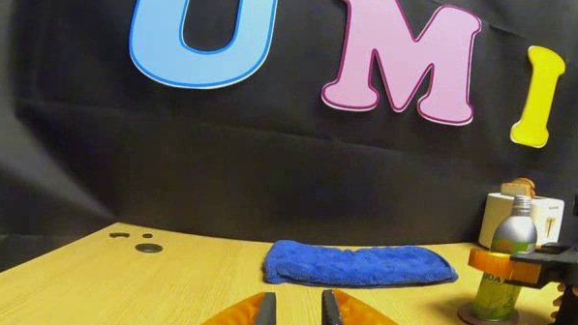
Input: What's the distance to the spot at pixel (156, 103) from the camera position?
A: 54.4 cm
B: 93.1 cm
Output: A
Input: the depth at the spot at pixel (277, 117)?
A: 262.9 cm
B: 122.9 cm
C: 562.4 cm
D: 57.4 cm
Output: D
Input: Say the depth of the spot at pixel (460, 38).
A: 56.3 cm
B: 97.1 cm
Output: A
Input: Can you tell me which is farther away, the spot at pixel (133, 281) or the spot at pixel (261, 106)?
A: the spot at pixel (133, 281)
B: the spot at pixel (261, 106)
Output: B
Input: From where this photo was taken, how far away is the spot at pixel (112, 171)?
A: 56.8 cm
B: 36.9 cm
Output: A
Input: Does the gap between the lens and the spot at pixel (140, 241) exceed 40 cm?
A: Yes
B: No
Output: A
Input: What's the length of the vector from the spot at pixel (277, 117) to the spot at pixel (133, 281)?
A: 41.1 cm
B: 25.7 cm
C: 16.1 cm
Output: A
